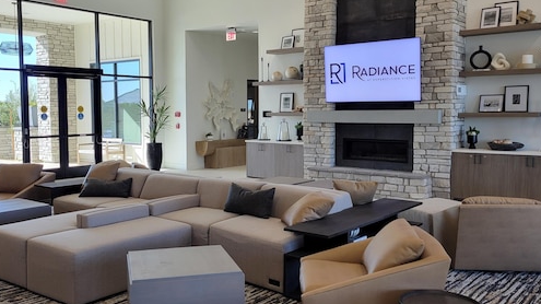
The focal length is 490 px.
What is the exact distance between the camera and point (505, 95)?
23.8 ft

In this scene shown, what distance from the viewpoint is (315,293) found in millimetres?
2715

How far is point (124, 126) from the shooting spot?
11.0 m

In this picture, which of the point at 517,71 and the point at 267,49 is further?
the point at 267,49

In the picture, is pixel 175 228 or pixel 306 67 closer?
pixel 175 228

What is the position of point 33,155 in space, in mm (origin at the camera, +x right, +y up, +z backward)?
(-4468, -72, -9131)

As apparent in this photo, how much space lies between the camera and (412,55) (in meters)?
7.38

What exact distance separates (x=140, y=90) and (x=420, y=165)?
667cm

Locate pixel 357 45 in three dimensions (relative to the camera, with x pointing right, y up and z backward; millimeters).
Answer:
(1398, 1708, -7882)

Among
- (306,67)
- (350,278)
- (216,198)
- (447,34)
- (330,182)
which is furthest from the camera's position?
(306,67)

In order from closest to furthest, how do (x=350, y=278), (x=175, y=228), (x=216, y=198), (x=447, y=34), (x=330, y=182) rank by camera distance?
(x=350, y=278), (x=175, y=228), (x=216, y=198), (x=330, y=182), (x=447, y=34)

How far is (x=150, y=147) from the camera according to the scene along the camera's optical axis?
10610 mm

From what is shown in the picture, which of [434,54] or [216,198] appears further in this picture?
[434,54]

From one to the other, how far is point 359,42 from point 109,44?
552 cm

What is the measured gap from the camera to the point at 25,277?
12.6ft

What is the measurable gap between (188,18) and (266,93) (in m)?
2.85

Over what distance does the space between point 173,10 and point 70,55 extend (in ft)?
9.09

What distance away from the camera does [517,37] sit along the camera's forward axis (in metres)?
7.13

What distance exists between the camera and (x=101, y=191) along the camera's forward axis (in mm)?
5755

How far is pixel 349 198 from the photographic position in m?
4.52

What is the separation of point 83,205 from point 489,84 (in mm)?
5924

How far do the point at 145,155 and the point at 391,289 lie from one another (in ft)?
30.6

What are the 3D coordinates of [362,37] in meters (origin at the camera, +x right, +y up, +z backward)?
(1.51, 1.88, -8.10)
